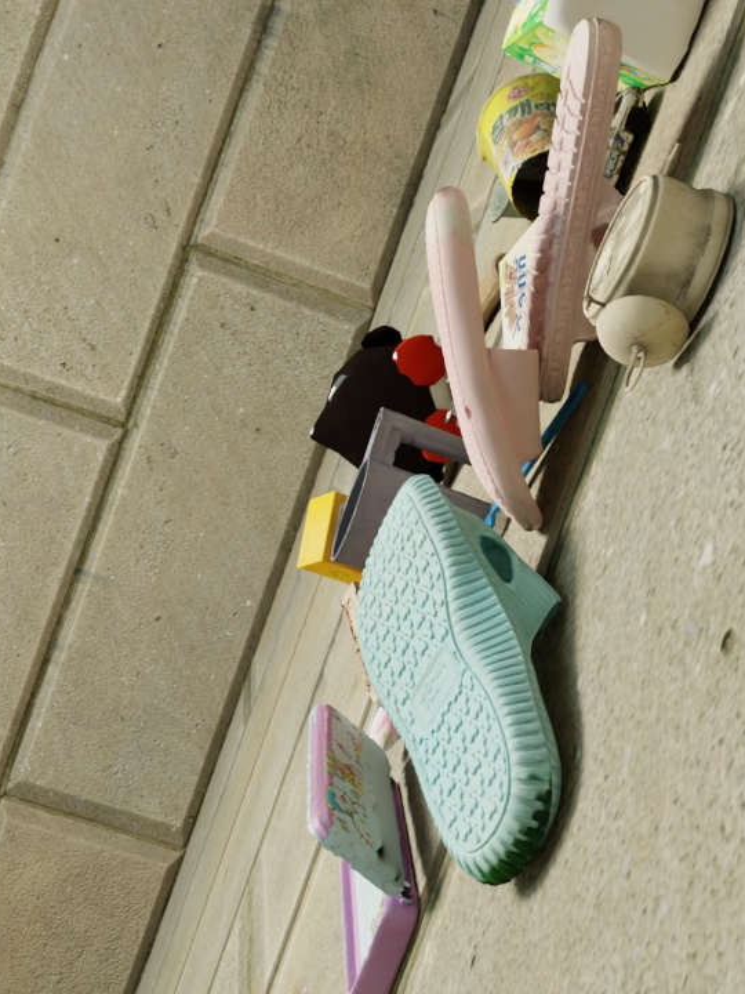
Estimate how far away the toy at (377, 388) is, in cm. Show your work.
Edge pixels: (398, 331), (349, 463)
Real size ≈ 13.7 cm
Size in pixels = sqrt((398 - 349)^2 + (463 - 331)^2) = 141 px
Focal length ≈ 1270 px
Distance from the camera = focal length * real size / size in pixels = 1270 * 13.7 / 141 = 123.4 cm
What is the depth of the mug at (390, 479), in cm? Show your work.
Edge pixels: (415, 419), (360, 569)
Real size ≈ 12.1 cm
Size in pixels = sqrt((415 - 360)^2 + (569 - 419)^2) = 160 px
Distance from the camera = focal length * real size / size in pixels = 1270 * 12.1 / 160 = 96.0 cm
